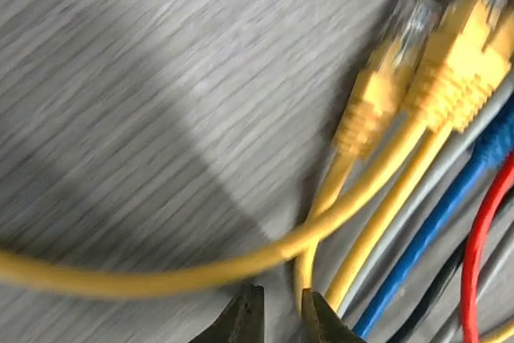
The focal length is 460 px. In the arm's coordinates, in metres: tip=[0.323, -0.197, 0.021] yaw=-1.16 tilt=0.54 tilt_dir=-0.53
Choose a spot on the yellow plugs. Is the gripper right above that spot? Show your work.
Yellow plugs: pixel (447, 61)
Spot straight below the gripper: (270, 283)
Error right in the image ≈ 0.039 m
Error up in the image ≈ 0.072 m
Image right, in the arm's axes = (cos(yaw), sin(yaw)) = (cos(-1.16), sin(-1.16)) = (0.399, -0.917)
Image up, in the arm's axes = (-sin(yaw), cos(yaw)) = (0.917, 0.399)
Move = error right × image right + error up × image up = 0.039 × (0.399, -0.917) + 0.072 × (0.917, 0.399) = (0.082, -0.007) m
New position = tip + move = (0.323, -0.197) + (0.082, -0.007) = (0.405, -0.204) m
Distance to move = √(0.082² + (-0.007)²) = 0.082 m
Lined up (within 0.02 m)? 0.082 ≥ 0.02, so no
